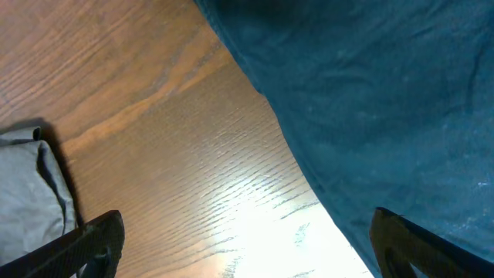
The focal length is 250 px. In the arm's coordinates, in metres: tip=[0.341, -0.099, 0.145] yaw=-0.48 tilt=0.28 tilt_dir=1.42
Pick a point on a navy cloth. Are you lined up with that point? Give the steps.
Navy cloth: pixel (369, 69)
Where the gripper would land: (260, 147)
Gap right in the picture ≈ 0.096 m
Gap up in the picture ≈ 0.074 m
Picture right, in the arm's axes = (cos(yaw), sin(yaw)) = (cos(-0.48), sin(-0.48)) = (0.887, -0.462)
Picture up, in the arm's axes = (-sin(yaw), cos(yaw)) = (0.462, 0.887)
Move = gap right · picture right + gap up · picture up = 0.096 · (0.887, -0.462) + 0.074 · (0.462, 0.887) = (0.119, 0.021) m
New position = tip + move = (0.341, -0.099) + (0.119, 0.021) = (0.460, -0.078) m
Length of the move = √(0.119² + 0.021²) = 0.121 m
Lined up (within 0.02 m)? 0.121 ≥ 0.02, so no
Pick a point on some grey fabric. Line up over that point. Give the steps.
Grey fabric: pixel (36, 203)
Where the gripper would land: (260, 147)
Gap right in the picture ≈ -0.260 m
Gap up in the picture ≈ -0.072 m
Picture right, in the arm's axes = (cos(yaw), sin(yaw)) = (cos(-0.48), sin(-0.48)) = (0.887, -0.462)
Picture up, in the arm's axes = (-sin(yaw), cos(yaw)) = (0.462, 0.887)
Move = gap right · picture right + gap up · picture up = -0.260 · (0.887, -0.462) + (-0.072) · (0.462, 0.887) = (-0.264, 0.056) m
New position = tip + move = (0.341, -0.099) + (-0.264, 0.056) = (0.077, -0.043) m
Length of the move = √((-0.264)² + 0.056²) = 0.270 m
Lined up before the move (within 0.02 m)? 0.270 ≥ 0.02, so no
